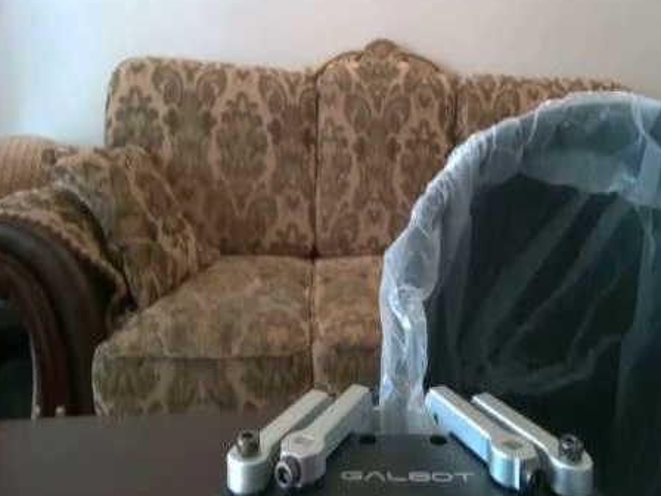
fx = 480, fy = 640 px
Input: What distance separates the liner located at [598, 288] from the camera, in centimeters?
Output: about 28.6 centimeters
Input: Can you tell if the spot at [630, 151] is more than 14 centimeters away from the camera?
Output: yep
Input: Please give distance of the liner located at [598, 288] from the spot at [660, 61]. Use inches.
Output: about 91.5 inches
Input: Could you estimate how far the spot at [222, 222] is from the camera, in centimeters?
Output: about 175.0 centimeters
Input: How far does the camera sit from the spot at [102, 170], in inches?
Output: about 54.1 inches
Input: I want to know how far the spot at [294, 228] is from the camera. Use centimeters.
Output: about 177.0 centimeters
